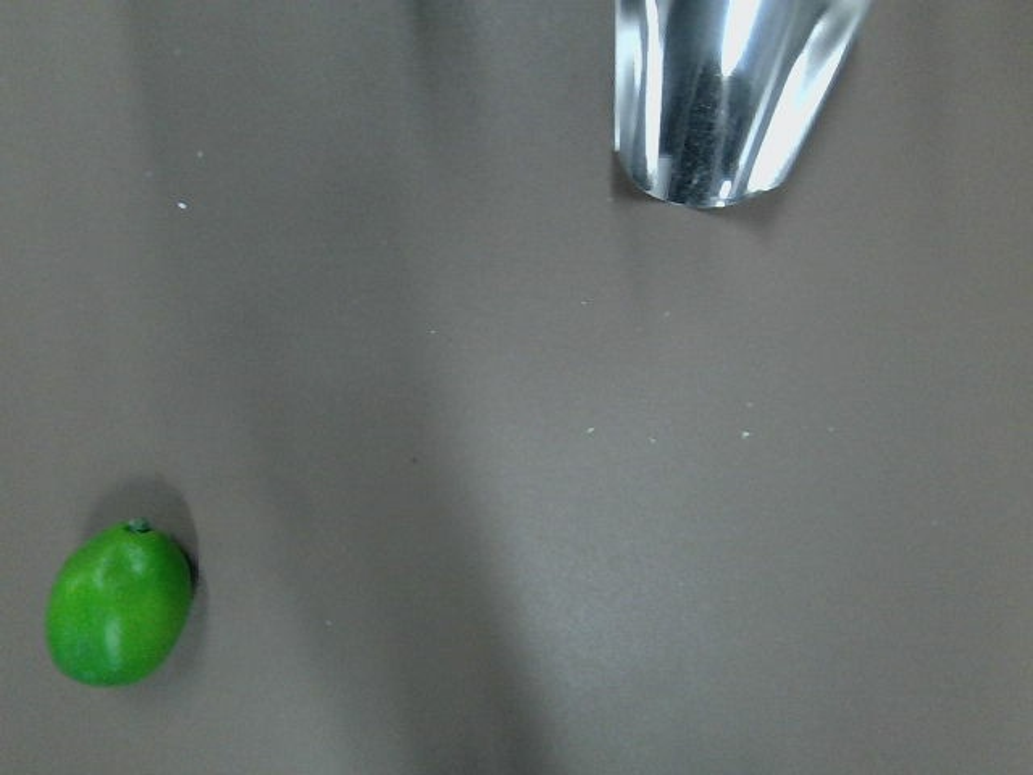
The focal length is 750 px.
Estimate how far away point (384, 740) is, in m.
0.348
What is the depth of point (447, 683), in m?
0.344
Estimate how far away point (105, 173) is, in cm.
31.8
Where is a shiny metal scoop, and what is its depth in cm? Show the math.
Position in the image: (722, 81)
Opposite edges: (615, 104), (820, 104)
Size in pixels = 820 − 615 = 205 px
True size ≈ 8.0 cm
Distance from the camera = focal length × true size ÷ size in pixels = 750 × 8.0 ÷ 205 = 29.3 cm
